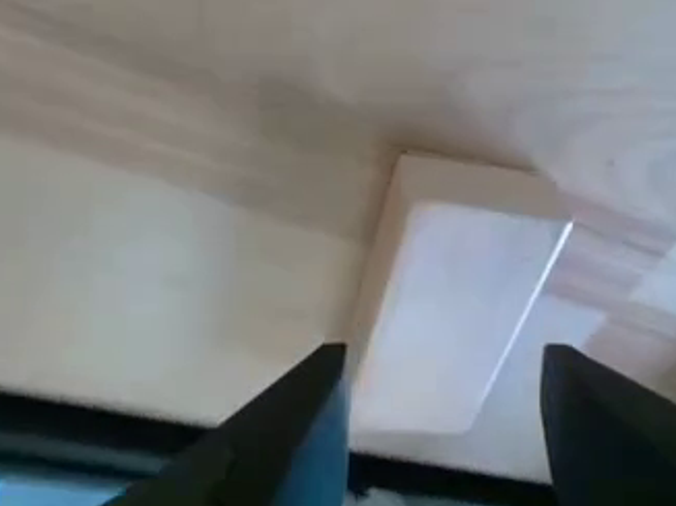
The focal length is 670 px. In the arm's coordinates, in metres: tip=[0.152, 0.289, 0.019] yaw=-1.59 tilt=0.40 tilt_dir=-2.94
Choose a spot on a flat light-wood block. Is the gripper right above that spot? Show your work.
Flat light-wood block: at (457, 306)
Going straight down, the gripper lands at: (436, 277)
Error right in the picture: about 0.005 m
Error up in the picture: about -0.008 m
Picture right, in the arm's axes = (cos(yaw), sin(yaw)) = (cos(-1.59), sin(-1.59)) = (-0.019, -1.000)
Picture up, in the arm's axes = (-sin(yaw), cos(yaw)) = (1.000, -0.019)
Move = error right * picture right + error up * picture up = 0.005 * (-0.019, -1.000) + (-0.008) * (1.000, -0.019) = (-0.008, -0.005) m
Goal = tip + move = (0.152, 0.289) + (-0.008, -0.005) = (0.144, 0.284) m
Distance to move = sqrt((-0.008)^2 + (-0.005)^2) = 0.009 m
Lined up (within 0.02 m)? 0.009 < 0.02, so yes
